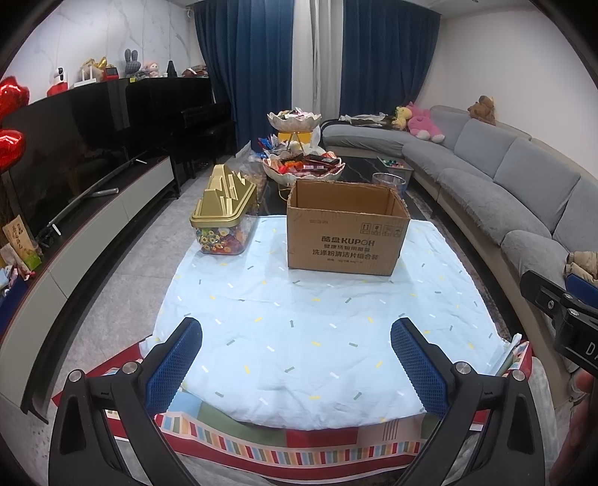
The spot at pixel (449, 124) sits 1774 mm from the camera.
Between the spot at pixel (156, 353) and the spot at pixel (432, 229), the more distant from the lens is the spot at pixel (432, 229).
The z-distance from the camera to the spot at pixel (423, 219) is 689 mm.
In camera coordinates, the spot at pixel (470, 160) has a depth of 1470 mm.
